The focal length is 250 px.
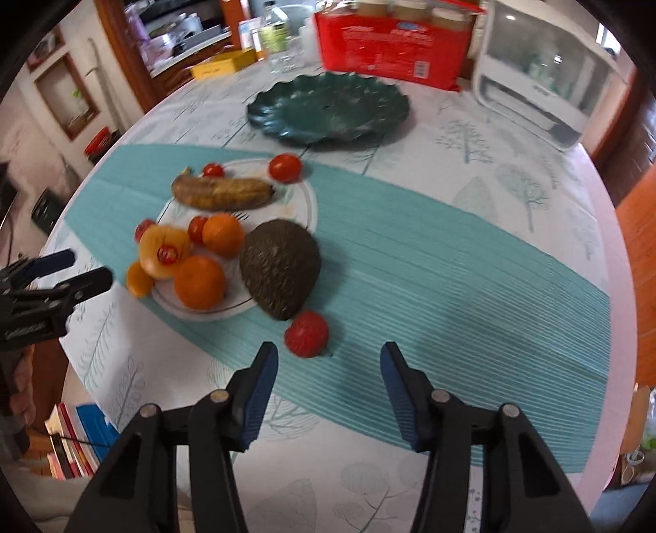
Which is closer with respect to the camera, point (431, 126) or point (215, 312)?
point (215, 312)

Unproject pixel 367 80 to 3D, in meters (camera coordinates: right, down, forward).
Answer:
(0.066, -0.347, 0.326)

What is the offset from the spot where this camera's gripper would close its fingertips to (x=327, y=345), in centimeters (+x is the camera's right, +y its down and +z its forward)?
(-0.2, 1.2, 5.8)

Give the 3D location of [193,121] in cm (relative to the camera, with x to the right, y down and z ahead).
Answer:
(-25.7, -30.4, 35.2)

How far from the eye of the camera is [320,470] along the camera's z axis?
0.149 metres

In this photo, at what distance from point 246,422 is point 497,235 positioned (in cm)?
26.9

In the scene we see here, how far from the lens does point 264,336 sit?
0.634 ft

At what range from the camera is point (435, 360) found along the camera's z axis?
17.7cm

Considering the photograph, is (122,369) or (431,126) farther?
(431,126)

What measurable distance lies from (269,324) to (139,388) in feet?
0.508

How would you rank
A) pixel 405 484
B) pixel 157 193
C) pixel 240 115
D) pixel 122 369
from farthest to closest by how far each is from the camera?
pixel 240 115 → pixel 157 193 → pixel 122 369 → pixel 405 484

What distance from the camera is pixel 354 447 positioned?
155 millimetres

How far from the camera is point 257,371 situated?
0.302ft

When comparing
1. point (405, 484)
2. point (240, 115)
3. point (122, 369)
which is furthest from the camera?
point (240, 115)

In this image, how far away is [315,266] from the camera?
0.561 feet

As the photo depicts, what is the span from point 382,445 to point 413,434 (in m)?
0.115

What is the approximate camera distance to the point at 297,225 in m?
0.172

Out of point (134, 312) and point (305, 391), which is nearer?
point (305, 391)

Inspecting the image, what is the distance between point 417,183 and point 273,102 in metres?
0.271

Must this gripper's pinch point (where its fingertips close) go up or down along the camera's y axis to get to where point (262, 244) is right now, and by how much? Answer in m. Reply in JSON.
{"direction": "up", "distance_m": 0.061}

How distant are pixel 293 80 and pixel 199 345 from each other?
442mm

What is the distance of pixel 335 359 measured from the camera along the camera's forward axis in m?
0.183

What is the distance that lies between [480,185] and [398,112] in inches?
5.83

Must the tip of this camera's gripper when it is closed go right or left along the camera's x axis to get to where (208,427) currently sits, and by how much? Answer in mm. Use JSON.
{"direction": "left", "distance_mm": 37}

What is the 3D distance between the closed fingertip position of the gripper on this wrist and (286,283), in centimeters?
5.4

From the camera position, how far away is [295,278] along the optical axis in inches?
6.33

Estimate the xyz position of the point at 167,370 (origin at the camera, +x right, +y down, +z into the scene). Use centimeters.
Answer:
(-14.6, 8.1, 18.3)
